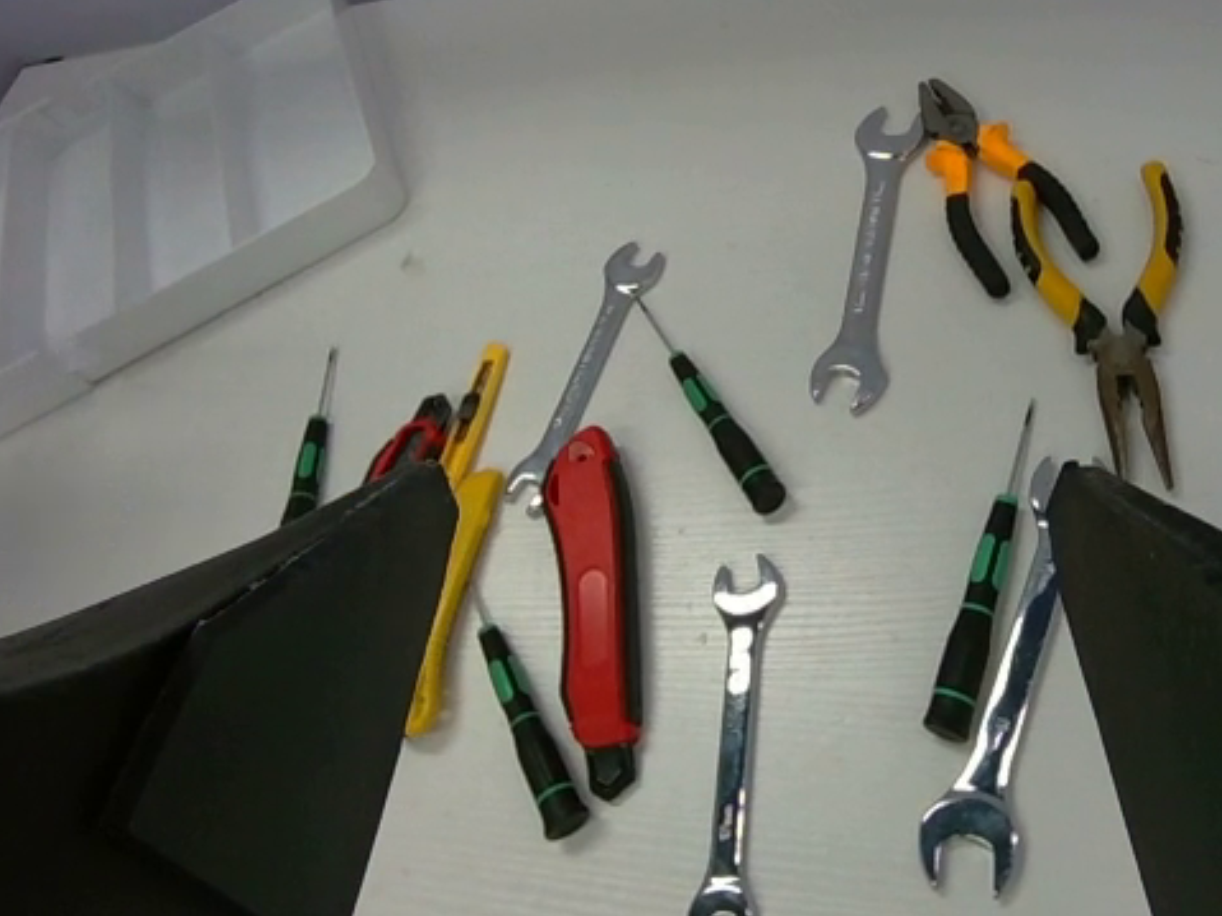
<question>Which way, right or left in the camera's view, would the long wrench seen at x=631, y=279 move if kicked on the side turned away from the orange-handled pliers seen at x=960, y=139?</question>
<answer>right</answer>
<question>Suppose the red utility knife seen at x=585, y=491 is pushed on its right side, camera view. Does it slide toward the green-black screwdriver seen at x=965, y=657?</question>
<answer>no</answer>
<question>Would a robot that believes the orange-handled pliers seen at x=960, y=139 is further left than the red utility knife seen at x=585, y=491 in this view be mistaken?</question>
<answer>yes</answer>
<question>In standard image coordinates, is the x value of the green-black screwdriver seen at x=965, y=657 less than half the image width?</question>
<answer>no</answer>
